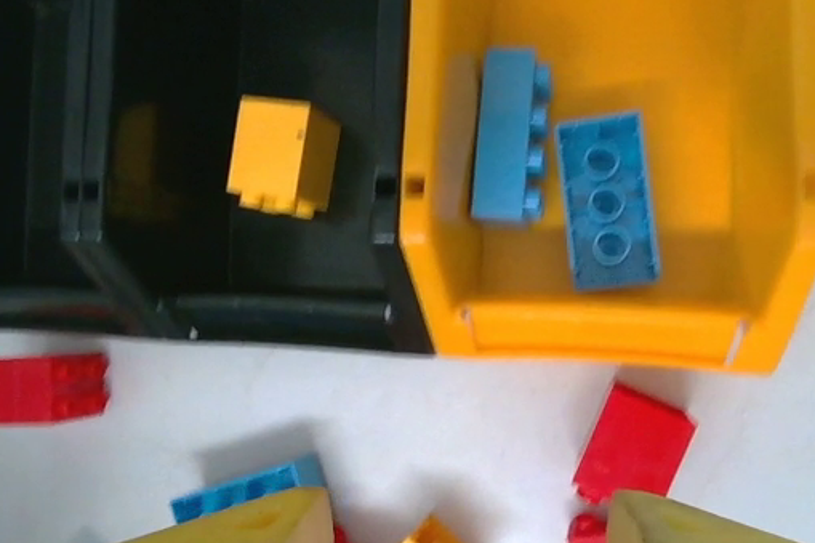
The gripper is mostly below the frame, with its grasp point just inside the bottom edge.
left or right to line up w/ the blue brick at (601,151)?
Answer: right
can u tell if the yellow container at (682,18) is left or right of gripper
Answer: right
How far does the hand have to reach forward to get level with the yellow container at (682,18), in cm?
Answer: 20.5cm
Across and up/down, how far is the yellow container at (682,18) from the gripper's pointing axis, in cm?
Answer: right: 8.5cm, up: 5.9cm
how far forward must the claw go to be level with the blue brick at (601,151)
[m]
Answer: 0.167m
